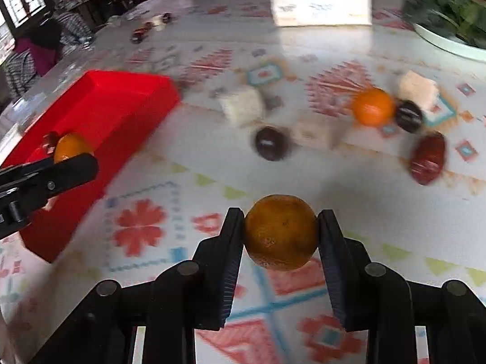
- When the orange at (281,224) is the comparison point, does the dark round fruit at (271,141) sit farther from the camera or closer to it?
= farther
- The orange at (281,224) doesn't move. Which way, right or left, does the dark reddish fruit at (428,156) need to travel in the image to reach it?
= left
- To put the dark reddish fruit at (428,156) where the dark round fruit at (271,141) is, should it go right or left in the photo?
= left
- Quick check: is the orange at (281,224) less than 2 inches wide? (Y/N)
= Y.
